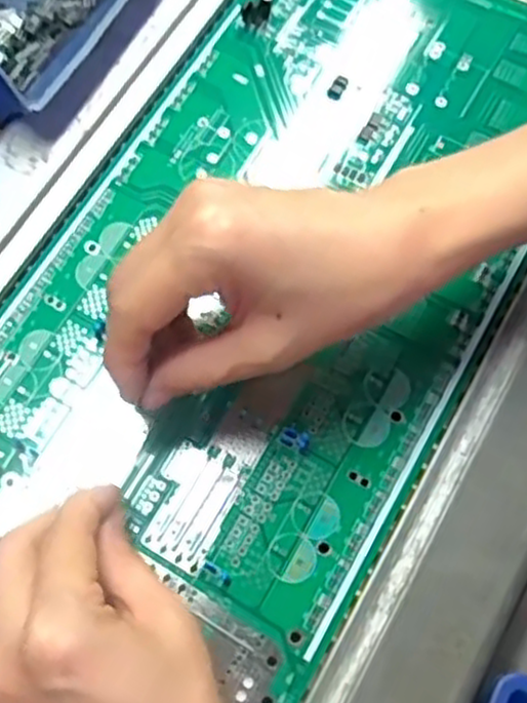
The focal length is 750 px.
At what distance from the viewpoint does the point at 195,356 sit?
0.27 metres

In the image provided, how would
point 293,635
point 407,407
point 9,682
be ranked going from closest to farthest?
point 9,682
point 293,635
point 407,407

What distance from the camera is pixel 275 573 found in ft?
0.96

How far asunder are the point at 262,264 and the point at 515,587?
0.15 metres

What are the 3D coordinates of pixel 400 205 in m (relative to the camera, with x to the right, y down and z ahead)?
(0.046, -0.049, 0.260)

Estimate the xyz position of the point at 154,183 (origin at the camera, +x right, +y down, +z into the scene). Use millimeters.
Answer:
(-51, -78, 348)

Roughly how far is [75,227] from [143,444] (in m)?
0.11

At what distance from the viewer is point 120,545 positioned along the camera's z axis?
266 mm

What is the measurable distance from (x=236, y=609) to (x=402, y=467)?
0.284 feet

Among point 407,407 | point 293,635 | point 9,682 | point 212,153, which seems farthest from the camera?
point 212,153

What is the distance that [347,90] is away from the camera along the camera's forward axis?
0.37 m

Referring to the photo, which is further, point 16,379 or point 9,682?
point 16,379

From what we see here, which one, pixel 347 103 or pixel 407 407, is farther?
pixel 347 103

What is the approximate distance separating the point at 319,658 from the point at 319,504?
0.186 feet

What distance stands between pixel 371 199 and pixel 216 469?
4.81 inches

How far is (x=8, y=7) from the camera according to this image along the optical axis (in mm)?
376

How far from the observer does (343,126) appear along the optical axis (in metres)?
0.36

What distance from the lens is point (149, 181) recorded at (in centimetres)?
34.9

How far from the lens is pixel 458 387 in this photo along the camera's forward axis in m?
0.32

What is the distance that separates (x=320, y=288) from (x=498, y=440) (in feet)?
0.36

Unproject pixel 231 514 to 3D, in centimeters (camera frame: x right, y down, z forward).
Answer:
(-1.3, 6.5, 29.9)

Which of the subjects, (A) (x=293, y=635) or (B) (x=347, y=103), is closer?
(A) (x=293, y=635)

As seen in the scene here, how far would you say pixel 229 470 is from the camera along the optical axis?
30.6 cm
